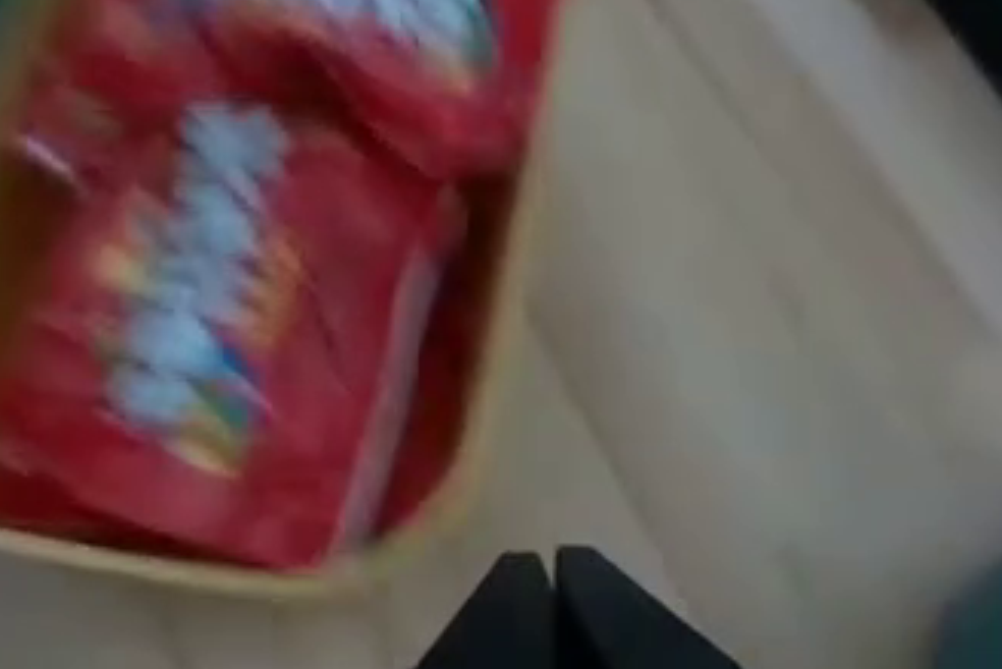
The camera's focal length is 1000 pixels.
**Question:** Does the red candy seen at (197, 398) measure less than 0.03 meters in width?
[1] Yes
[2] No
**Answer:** 2

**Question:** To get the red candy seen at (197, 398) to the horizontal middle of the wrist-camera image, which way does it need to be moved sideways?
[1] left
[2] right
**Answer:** 2

